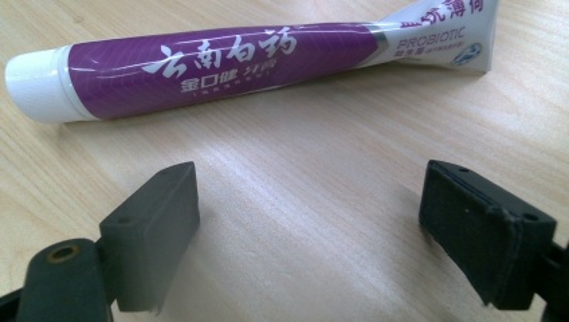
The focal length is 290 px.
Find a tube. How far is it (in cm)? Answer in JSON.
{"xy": [113, 78], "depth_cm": 10.4}
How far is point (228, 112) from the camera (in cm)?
12.7
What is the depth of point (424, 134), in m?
0.121
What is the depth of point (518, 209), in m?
0.061
